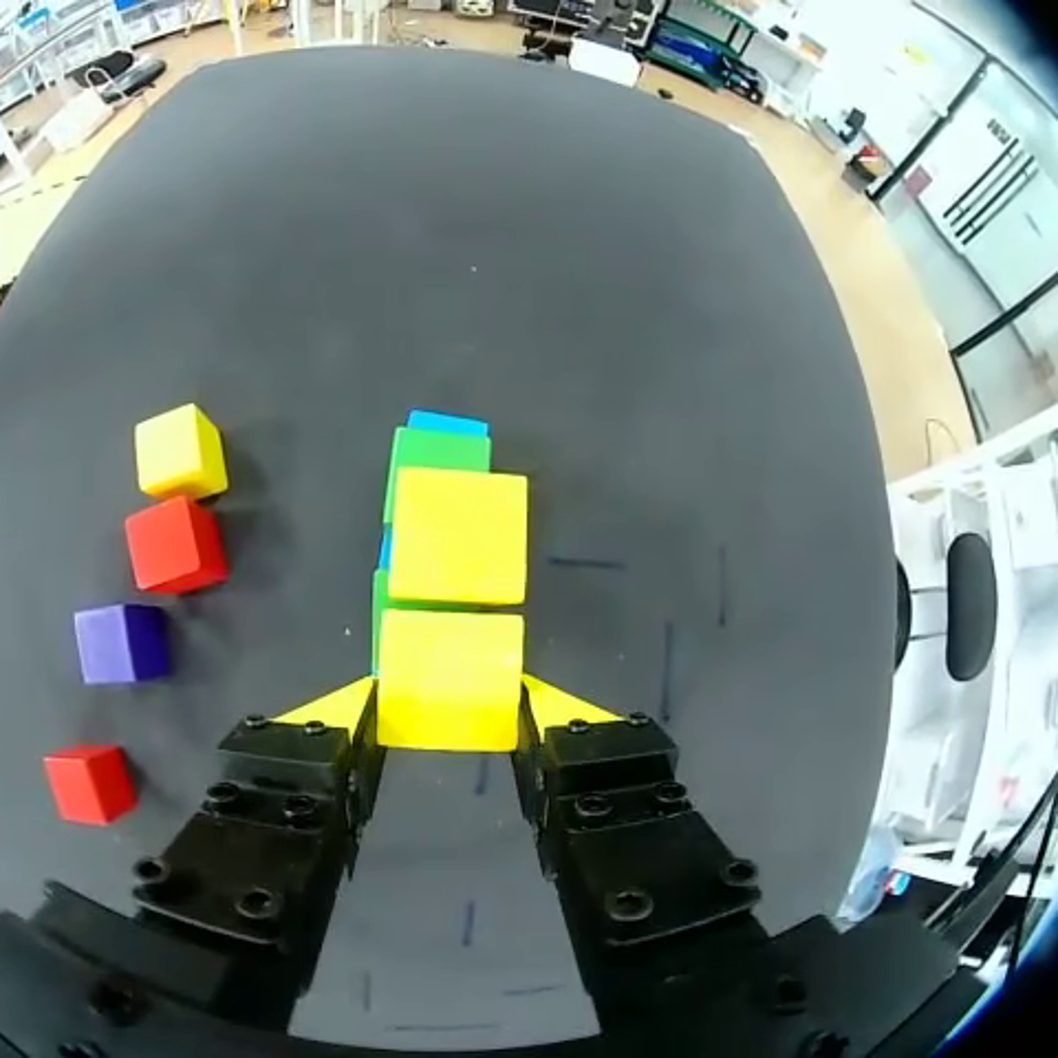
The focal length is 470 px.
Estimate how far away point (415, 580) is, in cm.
9.6
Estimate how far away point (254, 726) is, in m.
0.073
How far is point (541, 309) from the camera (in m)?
0.226
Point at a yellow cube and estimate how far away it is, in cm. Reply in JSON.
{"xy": [450, 682], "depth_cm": 9.1}
